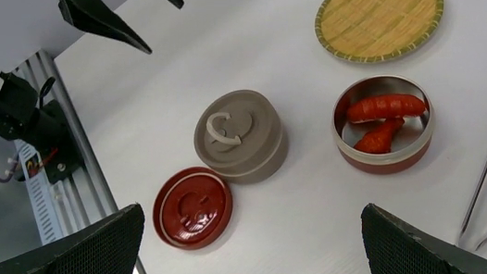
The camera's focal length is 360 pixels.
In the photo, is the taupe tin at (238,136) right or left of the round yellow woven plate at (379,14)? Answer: left
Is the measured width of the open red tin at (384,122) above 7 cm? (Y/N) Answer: Y
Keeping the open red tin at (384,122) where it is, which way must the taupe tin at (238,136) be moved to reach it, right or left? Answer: right
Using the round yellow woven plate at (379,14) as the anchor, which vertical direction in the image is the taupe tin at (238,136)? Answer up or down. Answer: down
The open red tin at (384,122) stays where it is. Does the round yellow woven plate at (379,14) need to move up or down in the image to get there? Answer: down
